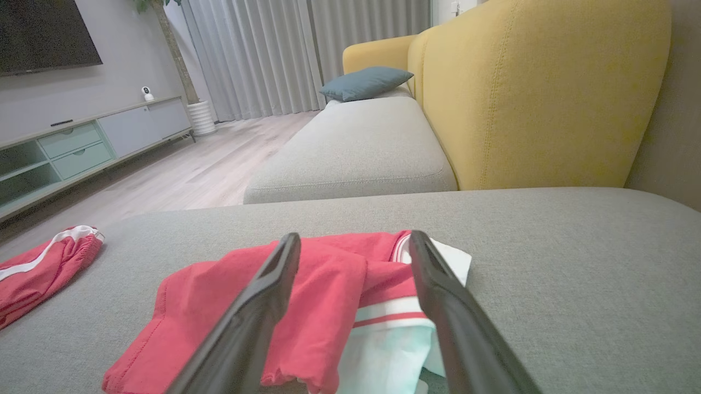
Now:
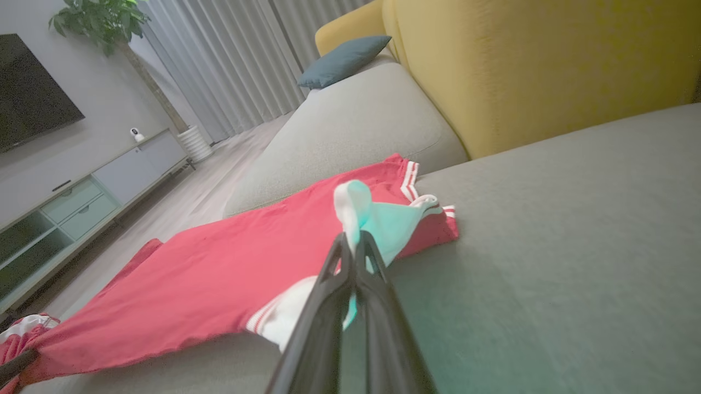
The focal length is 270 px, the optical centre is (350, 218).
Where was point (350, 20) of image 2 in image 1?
[379, 47]
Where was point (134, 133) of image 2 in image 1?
[145, 92]
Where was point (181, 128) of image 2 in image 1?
[192, 100]
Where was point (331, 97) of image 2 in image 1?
[351, 112]
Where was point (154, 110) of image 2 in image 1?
[170, 75]
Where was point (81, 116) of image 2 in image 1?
[99, 61]
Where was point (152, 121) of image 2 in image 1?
[165, 85]
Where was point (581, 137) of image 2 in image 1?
[537, 190]
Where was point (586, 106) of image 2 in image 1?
[548, 172]
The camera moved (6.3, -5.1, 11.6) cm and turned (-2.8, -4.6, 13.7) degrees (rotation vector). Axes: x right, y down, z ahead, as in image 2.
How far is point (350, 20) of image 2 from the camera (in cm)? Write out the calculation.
Match in image 1: (379, 47)
Lens distortion: small
With the camera's turn undone = (379, 47) rotated by (2.8, 4.6, -13.7) degrees = (357, 22)
Disparity in x = 357 - 350 = 7 px, too small to triangulate
Depth by eye ≈ 231.8 cm
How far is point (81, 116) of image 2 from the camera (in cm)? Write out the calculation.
Match in image 1: (99, 61)
Lens distortion: too large to triangulate
Depth by eye ≈ 223.4 cm
